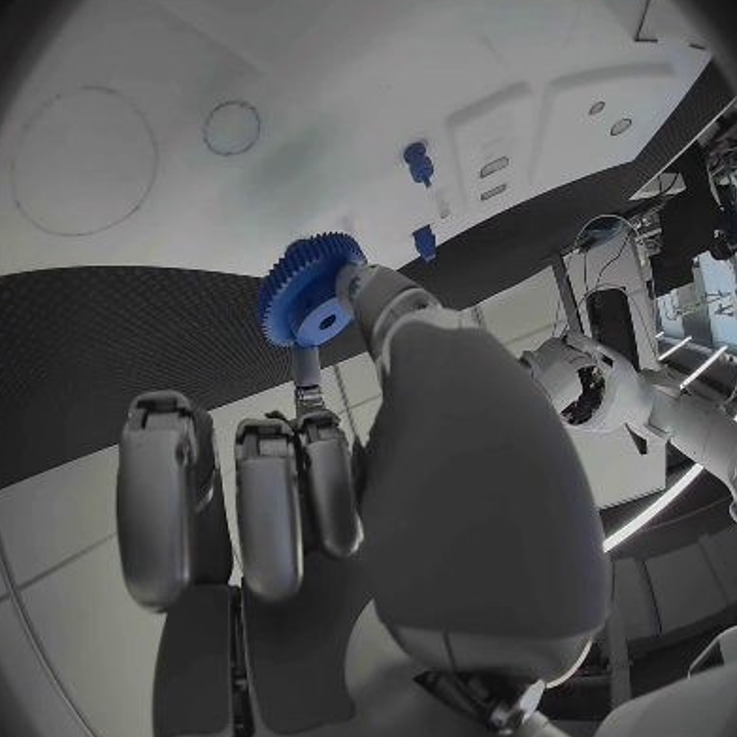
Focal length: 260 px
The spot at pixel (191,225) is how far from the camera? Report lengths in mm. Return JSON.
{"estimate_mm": 112}
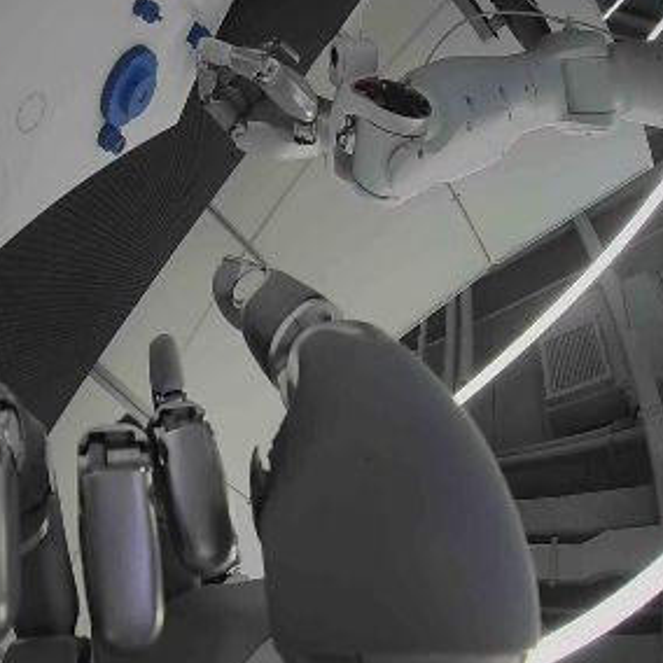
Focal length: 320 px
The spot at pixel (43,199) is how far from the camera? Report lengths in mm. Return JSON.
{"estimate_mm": 174}
